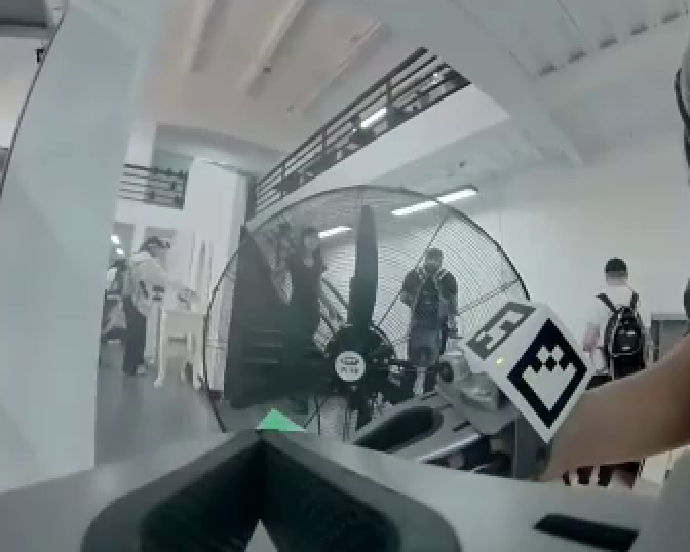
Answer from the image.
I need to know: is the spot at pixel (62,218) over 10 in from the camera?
yes

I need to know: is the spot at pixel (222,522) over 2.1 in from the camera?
yes

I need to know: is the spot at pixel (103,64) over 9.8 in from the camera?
yes

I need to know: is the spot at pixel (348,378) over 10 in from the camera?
yes

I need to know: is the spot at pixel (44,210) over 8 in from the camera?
yes

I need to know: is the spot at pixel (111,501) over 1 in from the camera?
yes

